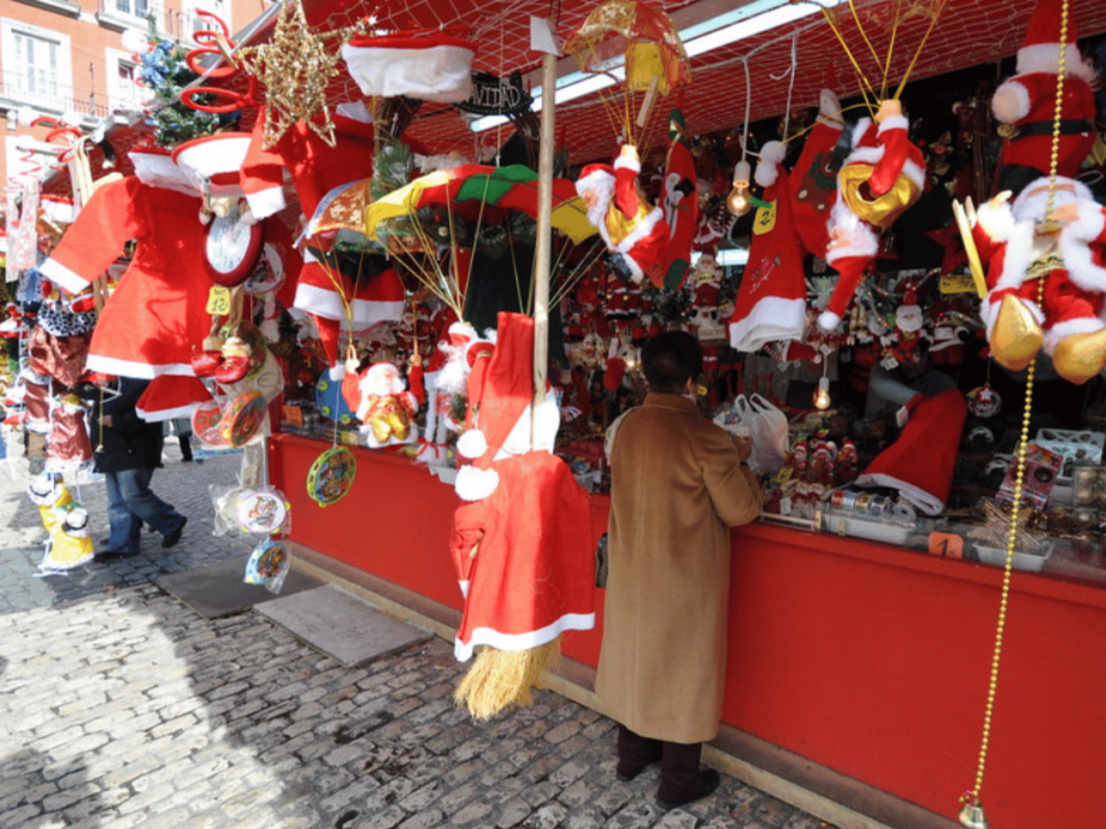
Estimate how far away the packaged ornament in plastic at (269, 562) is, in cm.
393.6
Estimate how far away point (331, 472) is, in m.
3.775
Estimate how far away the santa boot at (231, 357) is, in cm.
346.1
